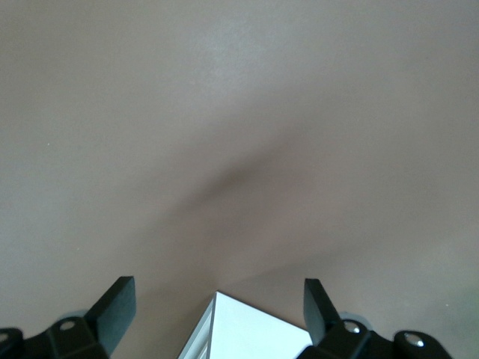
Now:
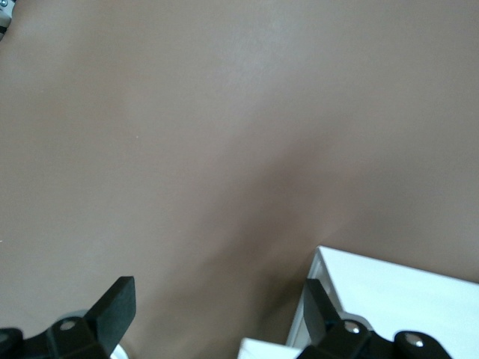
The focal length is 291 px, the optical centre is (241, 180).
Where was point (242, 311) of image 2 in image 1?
[130, 339]
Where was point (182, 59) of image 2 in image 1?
[114, 80]
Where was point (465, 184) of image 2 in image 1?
[361, 264]
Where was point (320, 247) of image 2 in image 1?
[218, 293]
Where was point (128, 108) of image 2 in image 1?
[44, 113]
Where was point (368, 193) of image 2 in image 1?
[274, 254]
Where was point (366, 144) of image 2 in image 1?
[281, 209]
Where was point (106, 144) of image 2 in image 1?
[11, 144]
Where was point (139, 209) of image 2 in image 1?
[37, 219]
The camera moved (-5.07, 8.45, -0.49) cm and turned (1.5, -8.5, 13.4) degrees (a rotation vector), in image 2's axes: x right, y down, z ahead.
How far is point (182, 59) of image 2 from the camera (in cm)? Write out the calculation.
In image 1: (114, 80)
Lens distortion: small
With the camera's turn undone = (114, 80) rotated by (-1.5, 8.5, -13.4) degrees = (146, 119)
Shift in y = 119 - 59 = 60 px
Pixels from centre = 119 - 180 = -61 px
Depth = (focal length * move down - pixels from centre * move ahead) / shift = (291 * 8.45 - (-61) * (-0.49)) / 60 = (2458.95 - 29.89) / 60 = 2429.06 / 60 = 40.5 cm
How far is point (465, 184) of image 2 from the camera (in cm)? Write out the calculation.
In image 1: (361, 264)
Lens distortion: small
With the camera's turn undone = (361, 264) rotated by (-1.5, 8.5, -13.4) degrees = (435, 241)
Shift in y = 241 - 184 = 57 px
Pixels from centre = 241 - 180 = 61 px
Depth = (focal length * move down - pixels from centre * move ahead) / shift = (291 * 8.45 - 61 * (-0.49)) / 57 = (2458.95 - (-29.89)) / 57 = 2488.84 / 57 = 43.7 cm
